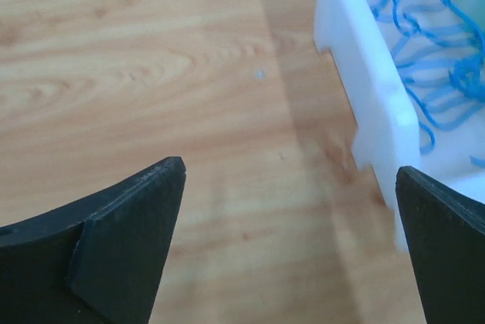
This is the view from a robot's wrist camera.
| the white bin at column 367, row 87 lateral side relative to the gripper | Right |
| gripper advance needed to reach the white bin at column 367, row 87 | 39 millimeters |
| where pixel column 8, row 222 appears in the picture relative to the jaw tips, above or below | Below |
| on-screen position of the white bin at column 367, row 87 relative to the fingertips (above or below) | Above |
